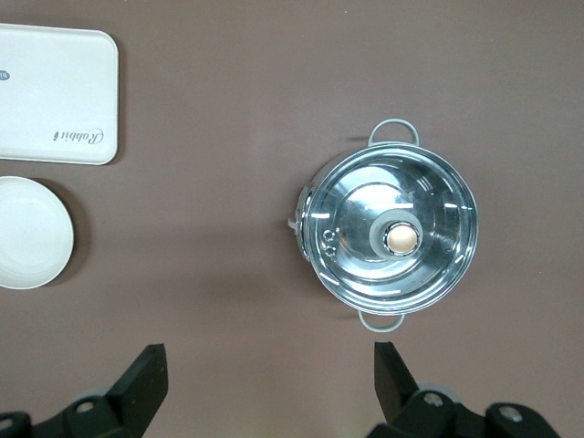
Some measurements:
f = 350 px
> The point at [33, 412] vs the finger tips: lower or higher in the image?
Lower
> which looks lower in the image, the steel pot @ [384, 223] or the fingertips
The fingertips
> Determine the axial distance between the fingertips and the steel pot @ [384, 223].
11.5 in
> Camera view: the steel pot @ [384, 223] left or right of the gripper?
Right
